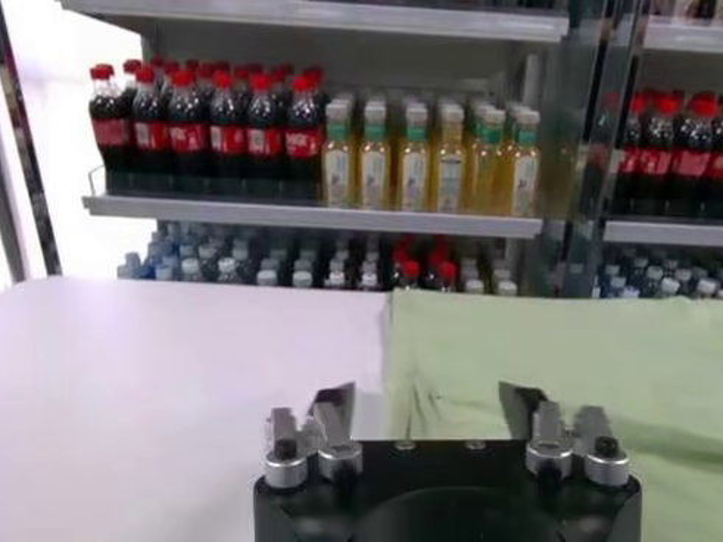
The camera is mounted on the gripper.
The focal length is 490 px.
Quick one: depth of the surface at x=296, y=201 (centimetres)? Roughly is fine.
96 cm

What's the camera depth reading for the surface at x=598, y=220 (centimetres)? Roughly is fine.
82 cm

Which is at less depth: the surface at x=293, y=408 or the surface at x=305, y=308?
the surface at x=293, y=408

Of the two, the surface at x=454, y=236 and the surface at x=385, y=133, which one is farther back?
the surface at x=454, y=236

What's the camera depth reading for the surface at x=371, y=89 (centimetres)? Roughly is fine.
115 cm

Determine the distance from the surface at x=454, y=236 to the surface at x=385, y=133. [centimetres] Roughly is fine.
35 cm

